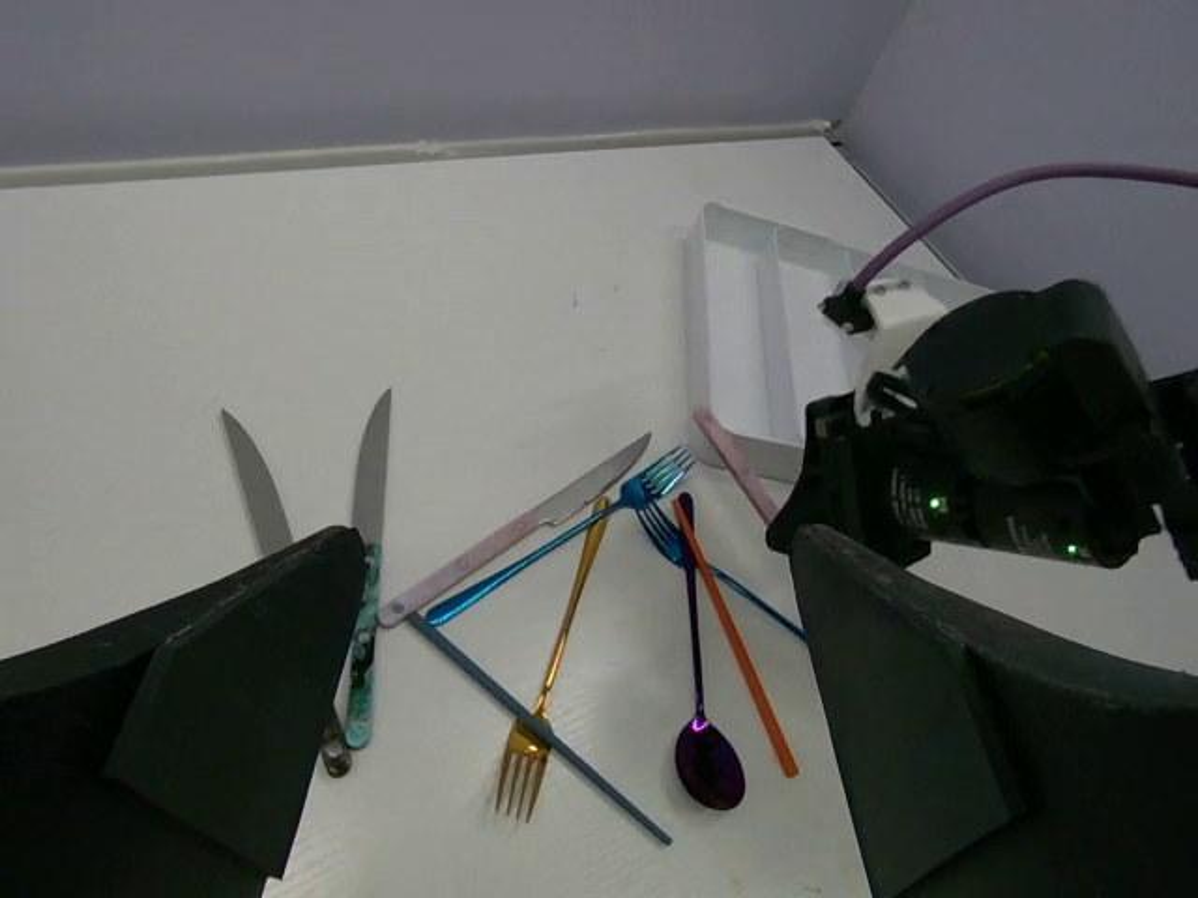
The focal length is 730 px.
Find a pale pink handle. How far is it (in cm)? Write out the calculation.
Location: (510, 534)
Opposite edges: (379, 622), (537, 518)
Apparent size = √((537 − 379)² + (622 − 518)²) = 189 px
True size ≈ 11.5 cm
Distance from the camera = focal length × true size / apparent size = 730 × 11.5 / 189 = 44.4 cm
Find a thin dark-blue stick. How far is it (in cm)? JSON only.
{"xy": [418, 622], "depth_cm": 40.7}
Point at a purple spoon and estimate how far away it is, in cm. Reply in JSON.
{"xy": [704, 758], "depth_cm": 40.7}
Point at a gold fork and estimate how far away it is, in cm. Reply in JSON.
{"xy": [526, 756], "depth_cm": 38.6}
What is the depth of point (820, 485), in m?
0.40
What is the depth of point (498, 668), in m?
0.41
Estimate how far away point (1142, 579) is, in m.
0.60
